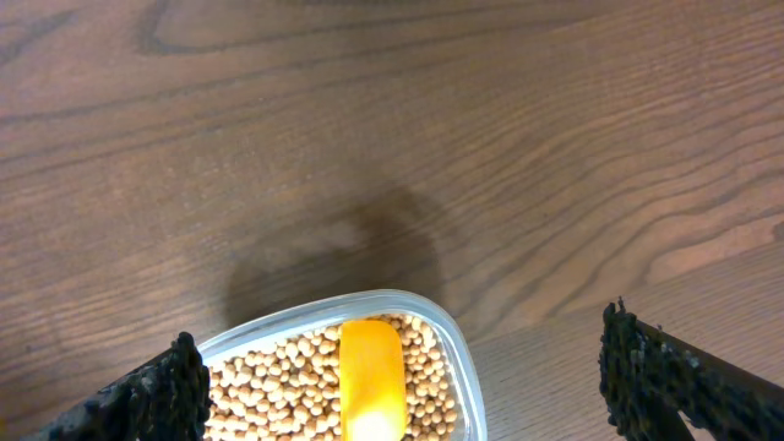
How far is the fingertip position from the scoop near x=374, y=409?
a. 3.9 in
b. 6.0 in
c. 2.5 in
a
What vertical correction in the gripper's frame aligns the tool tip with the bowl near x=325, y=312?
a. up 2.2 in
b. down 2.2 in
b
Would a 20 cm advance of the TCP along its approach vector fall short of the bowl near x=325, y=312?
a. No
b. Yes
a
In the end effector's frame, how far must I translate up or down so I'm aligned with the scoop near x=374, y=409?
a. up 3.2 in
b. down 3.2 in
b
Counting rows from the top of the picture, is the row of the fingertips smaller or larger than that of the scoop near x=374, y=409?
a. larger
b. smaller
b
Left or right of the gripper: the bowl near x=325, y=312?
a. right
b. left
b
